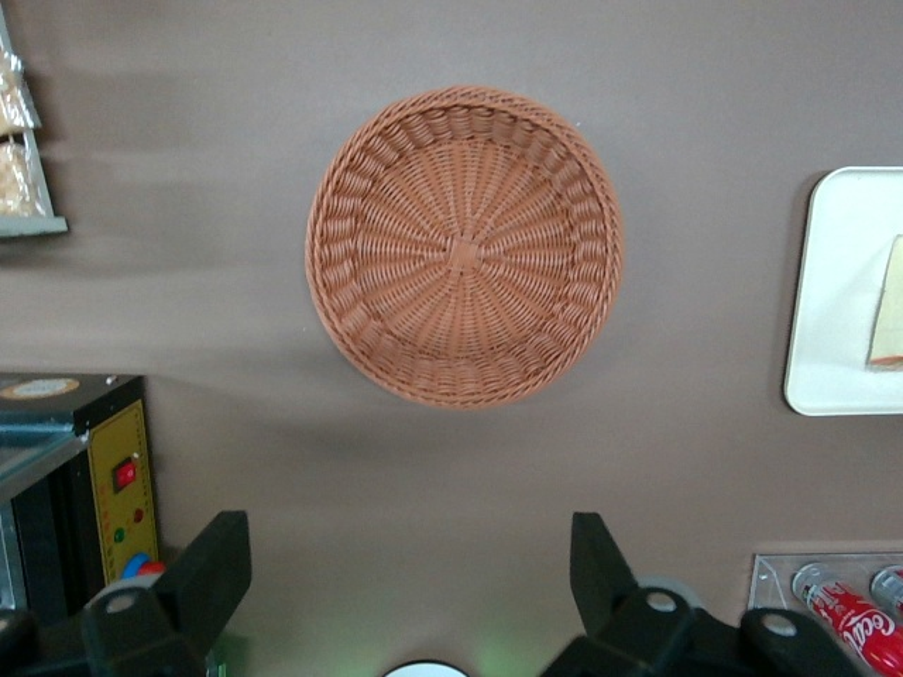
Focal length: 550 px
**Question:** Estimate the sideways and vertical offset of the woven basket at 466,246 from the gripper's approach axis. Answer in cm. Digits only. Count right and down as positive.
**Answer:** (2.5, -8.6)

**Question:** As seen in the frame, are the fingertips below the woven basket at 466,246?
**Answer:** yes

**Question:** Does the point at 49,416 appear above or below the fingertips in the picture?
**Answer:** above

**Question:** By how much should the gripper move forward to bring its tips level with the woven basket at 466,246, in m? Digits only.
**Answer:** 0.401

